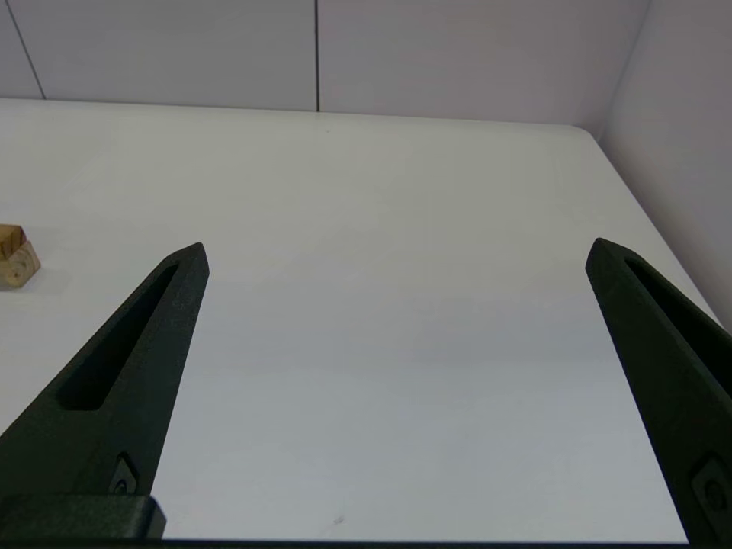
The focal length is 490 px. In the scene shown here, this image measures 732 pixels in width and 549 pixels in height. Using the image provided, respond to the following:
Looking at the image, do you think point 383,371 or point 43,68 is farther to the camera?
point 43,68

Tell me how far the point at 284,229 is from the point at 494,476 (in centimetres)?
28.7

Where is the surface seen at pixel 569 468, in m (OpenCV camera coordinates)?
(0.119, 0.114, 0.290)

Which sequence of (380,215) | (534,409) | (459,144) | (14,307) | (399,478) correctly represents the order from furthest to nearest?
(459,144)
(380,215)
(14,307)
(534,409)
(399,478)

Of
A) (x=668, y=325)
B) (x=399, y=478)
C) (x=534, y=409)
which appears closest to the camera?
(x=668, y=325)

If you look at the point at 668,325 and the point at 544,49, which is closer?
the point at 668,325

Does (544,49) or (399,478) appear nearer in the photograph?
(399,478)

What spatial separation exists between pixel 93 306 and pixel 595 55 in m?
0.611

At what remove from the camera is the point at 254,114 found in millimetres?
679

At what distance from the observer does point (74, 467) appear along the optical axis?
66 millimetres

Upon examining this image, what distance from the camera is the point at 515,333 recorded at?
37.5cm

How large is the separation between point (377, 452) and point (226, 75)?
530 millimetres

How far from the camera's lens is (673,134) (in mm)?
509

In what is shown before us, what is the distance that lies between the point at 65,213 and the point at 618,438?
51.1 cm

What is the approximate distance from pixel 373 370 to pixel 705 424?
267mm

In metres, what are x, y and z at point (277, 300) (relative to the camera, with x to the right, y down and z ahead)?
(-0.071, 0.020, 0.392)

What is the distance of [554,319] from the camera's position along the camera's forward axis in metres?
0.389

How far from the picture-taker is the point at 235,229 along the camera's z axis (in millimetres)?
465

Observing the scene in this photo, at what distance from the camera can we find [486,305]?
1.305 feet

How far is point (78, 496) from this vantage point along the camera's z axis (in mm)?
60

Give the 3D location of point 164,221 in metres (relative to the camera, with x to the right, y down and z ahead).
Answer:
(-0.196, -0.051, 0.471)

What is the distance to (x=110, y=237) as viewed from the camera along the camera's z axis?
1.470ft

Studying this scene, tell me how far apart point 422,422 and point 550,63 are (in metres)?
0.498
